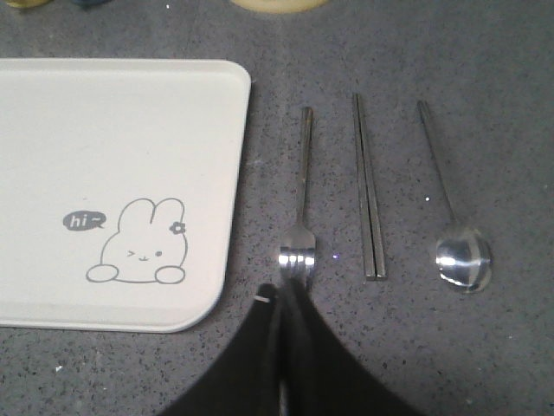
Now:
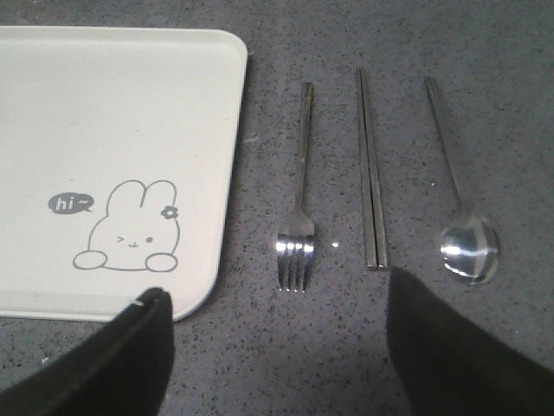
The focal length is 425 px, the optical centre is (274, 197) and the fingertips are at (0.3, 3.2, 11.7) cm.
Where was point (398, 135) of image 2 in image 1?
[393, 154]
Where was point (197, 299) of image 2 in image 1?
[204, 309]
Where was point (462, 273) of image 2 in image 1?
[457, 282]
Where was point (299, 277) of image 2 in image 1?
[301, 287]
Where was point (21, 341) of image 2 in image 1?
[36, 351]
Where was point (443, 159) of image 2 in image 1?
[436, 176]
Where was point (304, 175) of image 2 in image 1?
[305, 192]
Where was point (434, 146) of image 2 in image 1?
[428, 164]
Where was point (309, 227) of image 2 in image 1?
[310, 240]
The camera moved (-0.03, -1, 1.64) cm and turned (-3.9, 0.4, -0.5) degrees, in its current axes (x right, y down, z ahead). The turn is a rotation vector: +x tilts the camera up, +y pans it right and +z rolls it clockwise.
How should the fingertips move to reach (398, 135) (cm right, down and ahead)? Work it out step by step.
In image 1: (393, 154)
Lens distortion: small
Corrected for the turn = (393, 154) rotated by (3.9, -0.4, 0.5) degrees = (391, 126)
Shift in y = 126 - 135 = -9 px, too small to triangulate
Estimated depth ≈ 33.0 cm
Right of the camera = (x - centre x) · depth / focal length = (398 - 274) · 33.0 / 425 = 9.6 cm
Down from the camera = (y - centre y) · depth / focal length = (135 - 197) · 33.0 / 425 = -4.8 cm
Offset = (right, down, depth) - fingertips = (9.6, -4.8, 33.0) - (0.3, 3.2, 11.7) = (9.3, -8.0, 21.3) cm
Between the fingers? no
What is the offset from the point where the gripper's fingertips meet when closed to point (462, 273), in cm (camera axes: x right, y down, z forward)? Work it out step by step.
In image 1: (457, 282)
Lens distortion: small
Corrected for the turn = (457, 282) rotated by (3.9, -0.4, 0.5) degrees = (451, 254)
Shift in y = 254 - 273 = -19 px
Pixels from centre = 254 - 197 = 57 px
Depth = (focal length · move down - pixels from centre · move ahead) / shift = (425 · (-1) - 57 · 1.64) / (-19) = (-425 - 93.48) / (-19) = -518.48 / (-19) = 27.3 cm
Right of the camera = (x - centre x) · depth / focal length = (462 - 274) · 27.3 / 425 = 12.1 cm
Down from the camera = (y - centre y) · depth / focal length = (273 - 197) · 27.3 / 425 = 4.9 cm
Offset = (right, down, depth) - fingertips = (12.1, 4.9, 27.3) - (0.3, 3.2, 11.7) = (11.8, 1.7, 15.6) cm
Between the fingers? no
